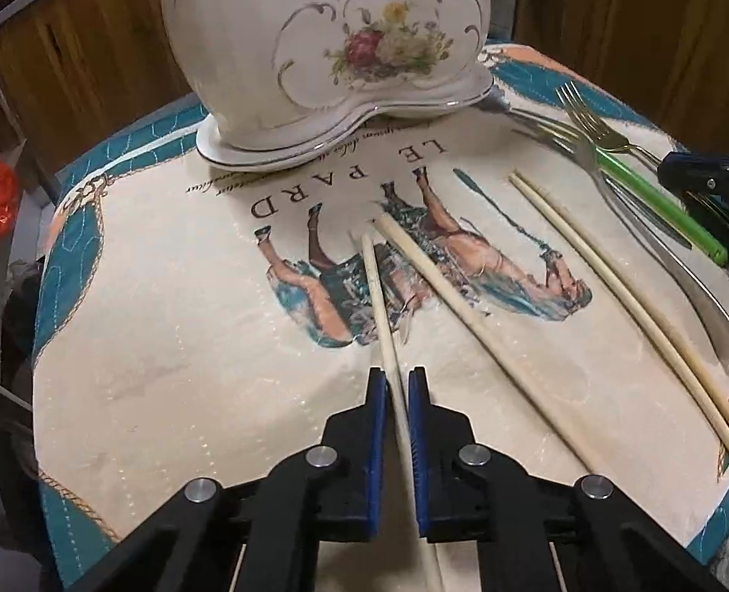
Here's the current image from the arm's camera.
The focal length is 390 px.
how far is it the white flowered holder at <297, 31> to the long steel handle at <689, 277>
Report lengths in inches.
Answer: 8.2 inches.
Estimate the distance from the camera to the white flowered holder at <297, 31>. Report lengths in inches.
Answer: 5.1 inches.
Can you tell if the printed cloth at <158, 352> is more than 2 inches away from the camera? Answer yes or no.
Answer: Yes.
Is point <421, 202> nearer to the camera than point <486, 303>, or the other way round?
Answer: Point <486, 303>.
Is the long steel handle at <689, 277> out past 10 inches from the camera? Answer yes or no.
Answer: No.
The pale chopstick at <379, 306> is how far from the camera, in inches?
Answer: 5.8 inches.
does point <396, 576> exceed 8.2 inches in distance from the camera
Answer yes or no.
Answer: No.
